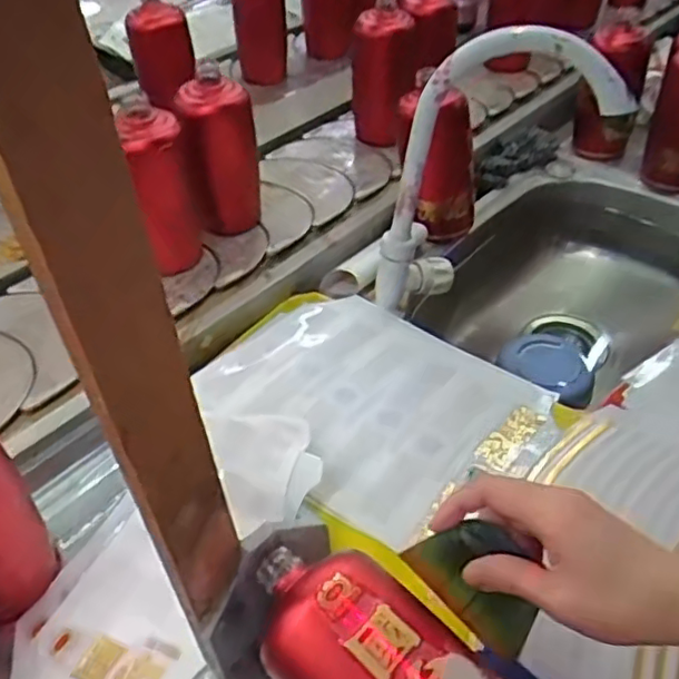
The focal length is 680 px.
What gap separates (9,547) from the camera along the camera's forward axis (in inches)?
18.64

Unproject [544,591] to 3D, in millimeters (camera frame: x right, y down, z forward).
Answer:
(114, 140, 377)

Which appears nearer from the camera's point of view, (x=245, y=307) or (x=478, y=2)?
(x=245, y=307)

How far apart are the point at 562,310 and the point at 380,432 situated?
1.296 ft

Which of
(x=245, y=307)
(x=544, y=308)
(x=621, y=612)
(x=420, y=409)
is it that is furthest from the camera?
(x=544, y=308)

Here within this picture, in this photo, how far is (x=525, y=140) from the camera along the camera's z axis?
1022 millimetres

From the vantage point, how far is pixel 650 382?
2.067 ft

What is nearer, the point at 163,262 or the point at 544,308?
the point at 163,262

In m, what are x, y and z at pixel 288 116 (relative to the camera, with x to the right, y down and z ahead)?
(-0.087, -0.383, 1.166)

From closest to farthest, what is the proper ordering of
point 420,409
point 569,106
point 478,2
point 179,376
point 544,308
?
1. point 179,376
2. point 420,409
3. point 544,308
4. point 569,106
5. point 478,2

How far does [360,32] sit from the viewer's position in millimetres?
865

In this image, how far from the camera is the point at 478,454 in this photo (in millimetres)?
579

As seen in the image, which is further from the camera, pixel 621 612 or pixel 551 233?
pixel 551 233

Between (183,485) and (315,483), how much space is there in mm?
235

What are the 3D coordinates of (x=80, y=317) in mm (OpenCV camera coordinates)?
(-93, -8, 245)

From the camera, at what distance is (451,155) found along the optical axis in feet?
2.614

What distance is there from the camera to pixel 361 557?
0.382 meters

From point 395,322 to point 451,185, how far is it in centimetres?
18.8

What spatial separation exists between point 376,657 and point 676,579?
0.166 meters

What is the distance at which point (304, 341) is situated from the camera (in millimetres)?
699

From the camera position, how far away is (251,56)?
117.1cm

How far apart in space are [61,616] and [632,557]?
1.296 feet

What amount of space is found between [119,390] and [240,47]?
1.034 meters
